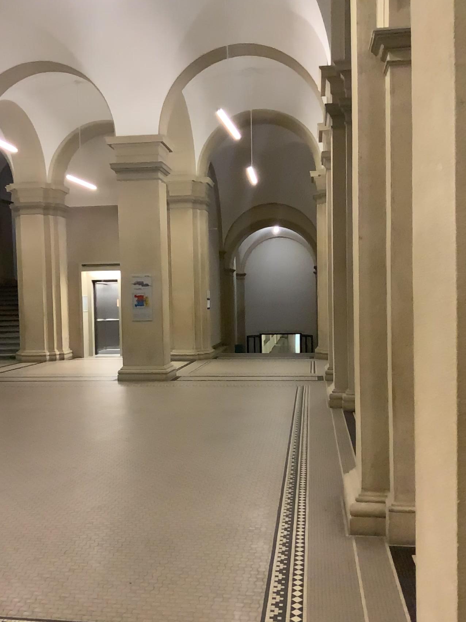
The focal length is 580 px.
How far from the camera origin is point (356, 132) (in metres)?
3.93

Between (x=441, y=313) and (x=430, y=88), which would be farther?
(x=430, y=88)

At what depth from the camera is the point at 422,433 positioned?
1450 millimetres

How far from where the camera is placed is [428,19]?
1.55 m

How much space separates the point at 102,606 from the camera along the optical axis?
9.68ft

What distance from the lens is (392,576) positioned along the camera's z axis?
3.18 m

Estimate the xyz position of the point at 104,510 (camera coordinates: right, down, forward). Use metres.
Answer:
(-0.94, 1.46, 4.25)

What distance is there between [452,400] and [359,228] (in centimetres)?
271

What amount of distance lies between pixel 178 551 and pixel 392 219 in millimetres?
2446

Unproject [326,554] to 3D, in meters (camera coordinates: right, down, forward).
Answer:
(0.56, 1.46, 3.49)

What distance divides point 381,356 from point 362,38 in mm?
2114

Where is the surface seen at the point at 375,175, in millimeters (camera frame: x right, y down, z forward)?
(926, -874, 3782)

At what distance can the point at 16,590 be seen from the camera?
10.3ft

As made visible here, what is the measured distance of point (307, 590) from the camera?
309 cm

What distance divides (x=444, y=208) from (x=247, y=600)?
241 centimetres

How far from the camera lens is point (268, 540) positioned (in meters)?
3.70

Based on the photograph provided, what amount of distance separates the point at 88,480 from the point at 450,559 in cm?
405

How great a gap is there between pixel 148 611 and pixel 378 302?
226 cm

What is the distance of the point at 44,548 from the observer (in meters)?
3.62
